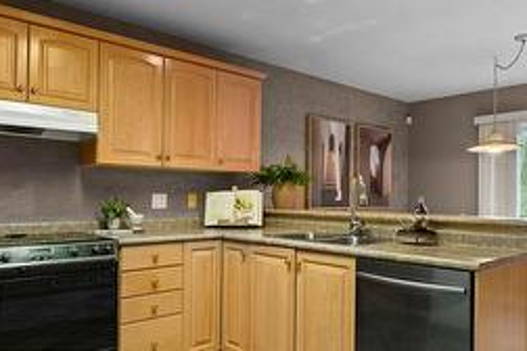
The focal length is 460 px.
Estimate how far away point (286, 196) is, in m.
3.85
